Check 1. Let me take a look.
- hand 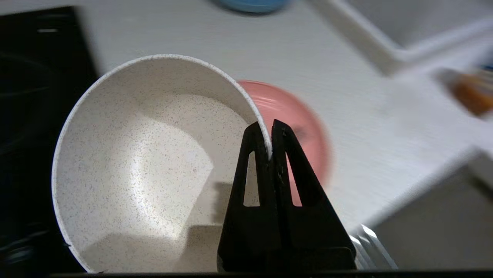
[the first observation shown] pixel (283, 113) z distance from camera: 351 millimetres
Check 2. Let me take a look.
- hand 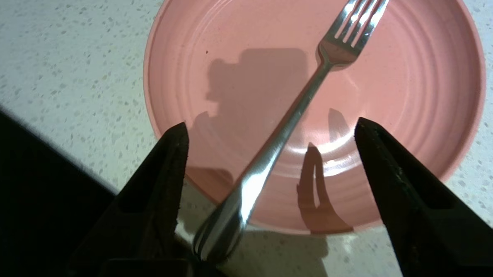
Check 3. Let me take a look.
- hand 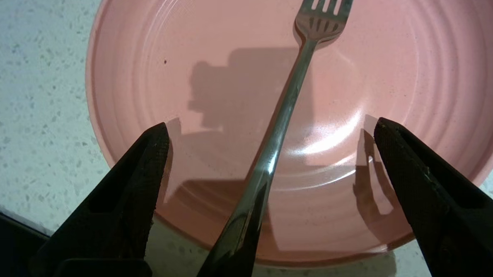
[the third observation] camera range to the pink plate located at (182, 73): 151 millimetres
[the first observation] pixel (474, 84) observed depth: 390 millimetres
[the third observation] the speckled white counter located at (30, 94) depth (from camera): 166 millimetres
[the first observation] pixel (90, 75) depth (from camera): 362 millimetres
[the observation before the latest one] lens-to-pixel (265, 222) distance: 136 millimetres
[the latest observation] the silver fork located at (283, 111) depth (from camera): 130 millimetres
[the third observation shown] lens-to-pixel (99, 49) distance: 136 millimetres
